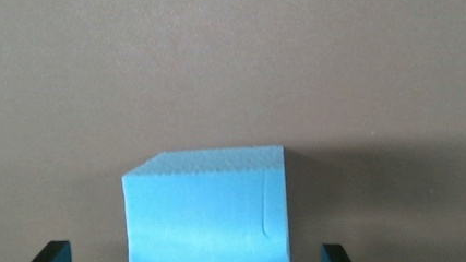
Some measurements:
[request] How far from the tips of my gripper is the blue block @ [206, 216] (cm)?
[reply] About 3.0 cm.
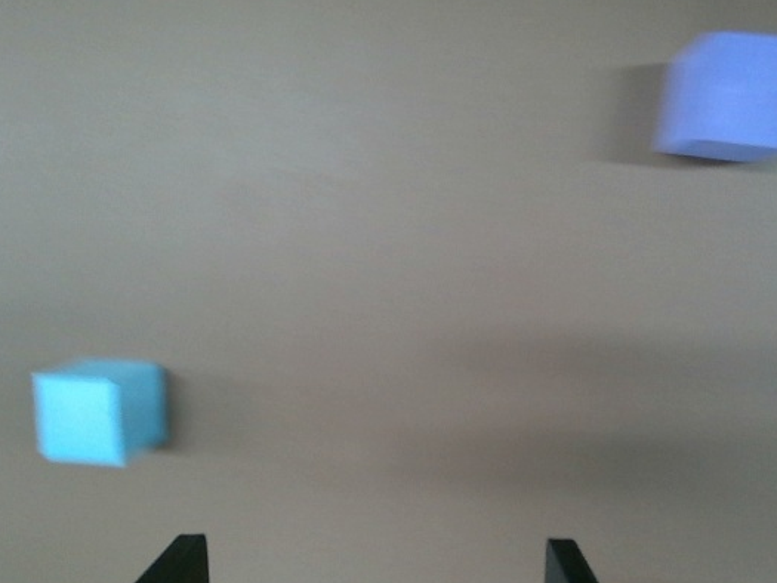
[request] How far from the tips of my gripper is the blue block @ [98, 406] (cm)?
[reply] About 31.7 cm.
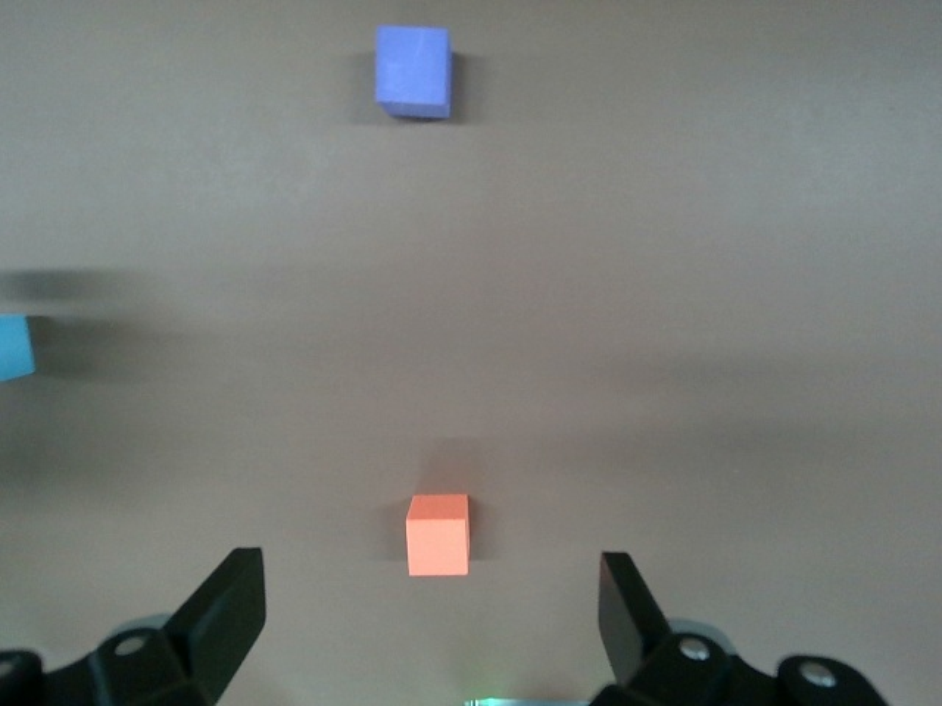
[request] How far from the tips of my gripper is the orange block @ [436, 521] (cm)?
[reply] About 42.9 cm.
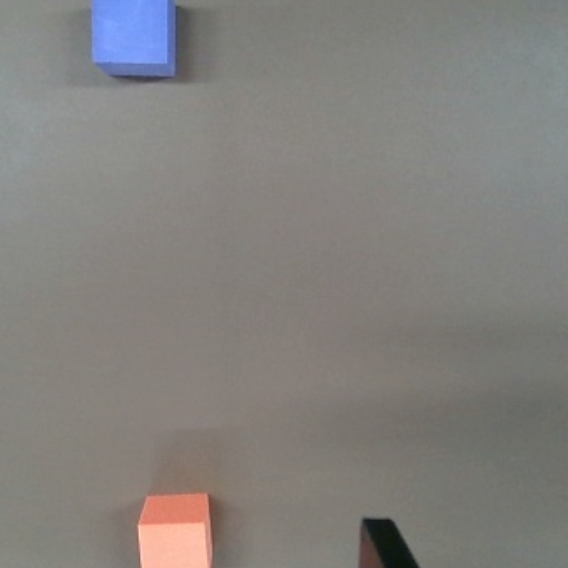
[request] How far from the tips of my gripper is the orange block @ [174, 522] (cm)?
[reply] About 44.4 cm.
